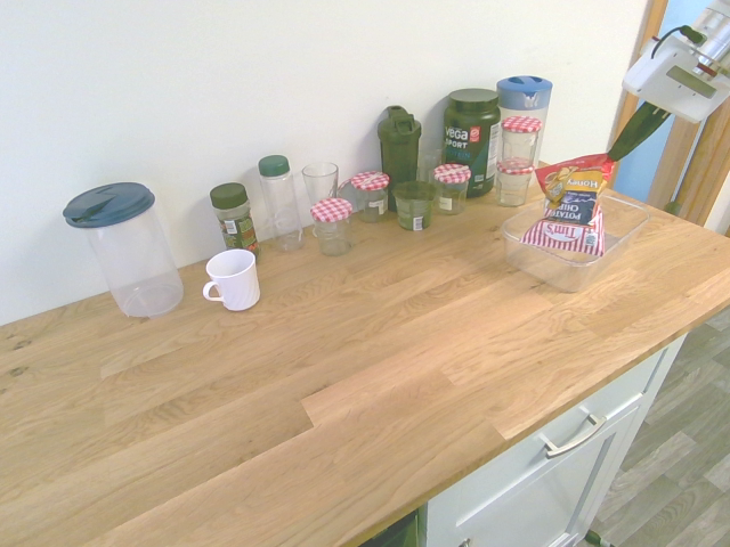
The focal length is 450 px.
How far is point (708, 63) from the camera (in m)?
0.629
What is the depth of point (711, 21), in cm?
60.6
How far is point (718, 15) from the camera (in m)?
0.600
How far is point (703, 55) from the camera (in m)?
0.624
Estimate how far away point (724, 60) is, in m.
0.613
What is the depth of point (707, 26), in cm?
60.9
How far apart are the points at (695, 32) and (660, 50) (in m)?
0.065
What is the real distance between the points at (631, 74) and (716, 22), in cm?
11.3
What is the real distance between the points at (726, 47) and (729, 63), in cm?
2.4
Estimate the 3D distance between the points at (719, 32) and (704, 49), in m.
0.023
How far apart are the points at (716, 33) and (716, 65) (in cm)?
4.6
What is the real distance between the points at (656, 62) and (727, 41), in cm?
8.9
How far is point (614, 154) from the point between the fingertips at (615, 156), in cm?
0.9
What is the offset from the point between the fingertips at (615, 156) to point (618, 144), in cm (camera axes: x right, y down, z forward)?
-0.3, -1.7, -1.5
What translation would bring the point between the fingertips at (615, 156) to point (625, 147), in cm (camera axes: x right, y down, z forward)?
0.2, -0.8, -2.6
